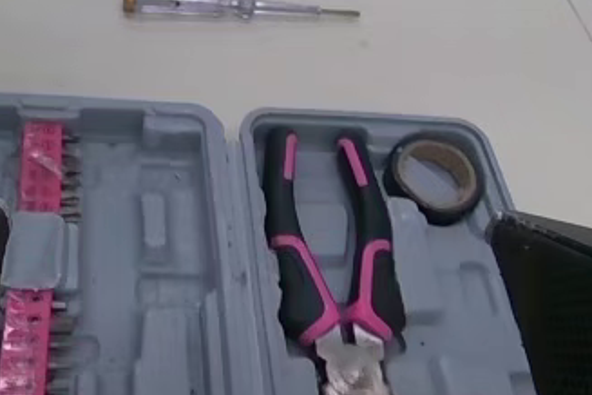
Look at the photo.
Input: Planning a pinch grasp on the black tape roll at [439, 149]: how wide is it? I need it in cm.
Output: Roughly 4.2 cm.
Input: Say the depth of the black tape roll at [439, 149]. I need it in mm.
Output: Roughly 327 mm.
